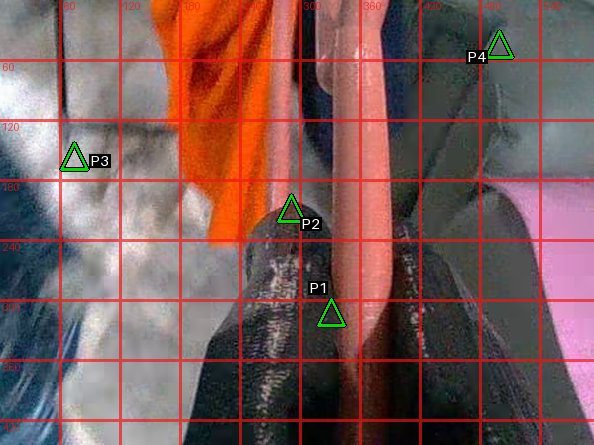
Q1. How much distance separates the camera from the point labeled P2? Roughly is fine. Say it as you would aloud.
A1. nine centimetres

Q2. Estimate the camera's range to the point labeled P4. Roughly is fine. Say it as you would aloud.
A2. seventy-seven centimetres

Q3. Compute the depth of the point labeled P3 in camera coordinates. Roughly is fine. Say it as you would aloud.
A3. one hundred twelve centimetres

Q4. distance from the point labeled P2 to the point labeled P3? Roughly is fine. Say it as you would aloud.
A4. one hundred fourteen centimetres

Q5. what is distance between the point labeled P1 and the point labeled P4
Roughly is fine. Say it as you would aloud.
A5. eighty centimetres

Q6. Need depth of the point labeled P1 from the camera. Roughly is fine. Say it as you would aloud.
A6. seven centimetres

